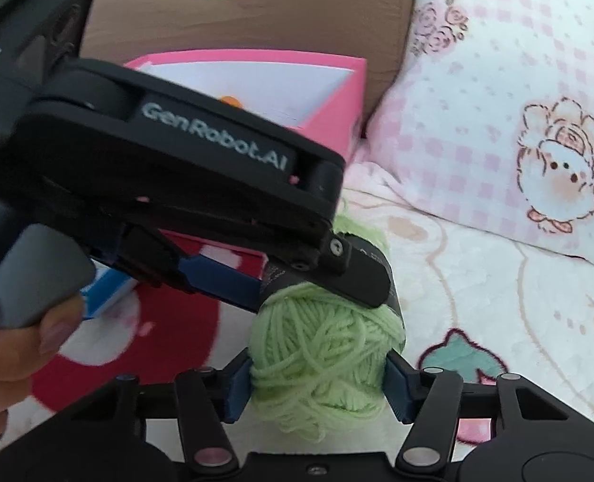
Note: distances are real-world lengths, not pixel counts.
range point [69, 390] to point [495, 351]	262 mm.
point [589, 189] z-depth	235 mm.
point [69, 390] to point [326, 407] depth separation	58 mm.
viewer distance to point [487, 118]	263 mm.
